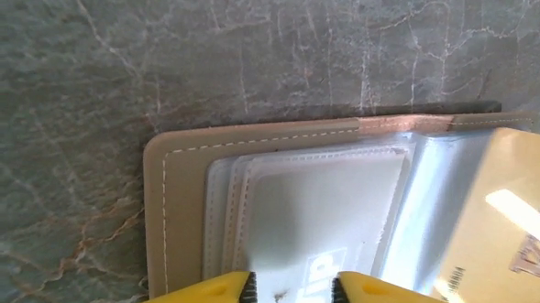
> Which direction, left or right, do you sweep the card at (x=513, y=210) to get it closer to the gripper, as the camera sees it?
left
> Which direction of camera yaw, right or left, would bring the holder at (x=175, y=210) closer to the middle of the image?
left
